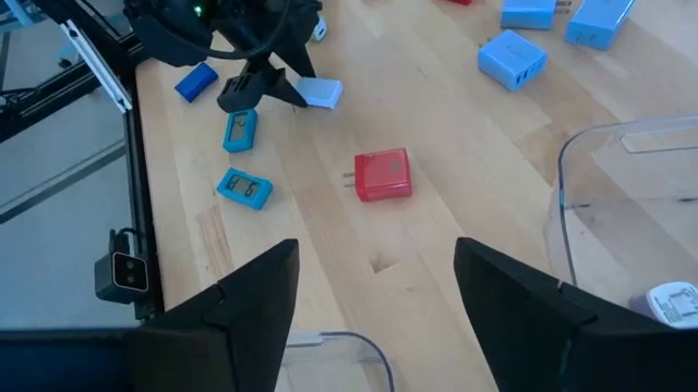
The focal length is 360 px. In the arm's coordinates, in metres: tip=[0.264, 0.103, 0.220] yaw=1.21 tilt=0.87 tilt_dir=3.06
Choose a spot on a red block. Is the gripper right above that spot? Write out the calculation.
Red block: at (382, 168)
Where the gripper would land: (443, 331)
Error right in the image ≈ -0.042 m
Error up in the image ≈ 0.156 m
Image right, in the arm's axes = (cos(yaw), sin(yaw)) = (cos(1.21), sin(1.21)) = (0.353, 0.936)
Image up, in the arm's axes = (-sin(yaw), cos(yaw)) = (-0.936, 0.353)
Move = error right * image right + error up * image up = -0.042 * (0.353, 0.936) + 0.156 * (-0.936, 0.353) = (-0.161, 0.016) m
Goal = tip + move = (0.264, 0.103) + (-0.161, 0.016) = (0.103, 0.119) m
Length of the move = sqrt((-0.161)^2 + 0.016^2) = 0.162 m
Lined up (within 0.02 m)? 0.162 >= 0.02, so no
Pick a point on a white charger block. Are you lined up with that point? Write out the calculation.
White charger block: at (321, 90)
Where the gripper would land: (443, 331)
Error right in the image ≈ -0.117 m
Error up in the image ≈ 0.288 m
Image right, in the arm's axes = (cos(yaw), sin(yaw)) = (cos(1.21), sin(1.21)) = (0.353, 0.936)
Image up, in the arm's axes = (-sin(yaw), cos(yaw)) = (-0.936, 0.353)
Move = error right * image right + error up * image up = -0.117 * (0.353, 0.936) + 0.288 * (-0.936, 0.353) = (-0.311, -0.008) m
Goal = tip + move = (0.264, 0.103) + (-0.311, -0.008) = (-0.047, 0.095) m
Length of the move = sqrt((-0.311)^2 + (-0.008)^2) = 0.311 m
Lined up (within 0.02 m)? 0.311 >= 0.02, so no
